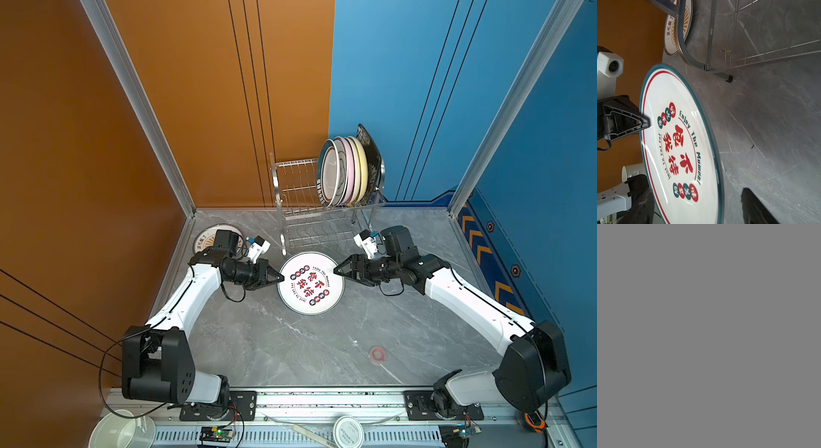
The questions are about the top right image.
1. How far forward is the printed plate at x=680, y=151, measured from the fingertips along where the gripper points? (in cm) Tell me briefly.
Around 7.1 cm to go.
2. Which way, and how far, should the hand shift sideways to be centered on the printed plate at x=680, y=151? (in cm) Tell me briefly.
About 1.9 cm to the left.
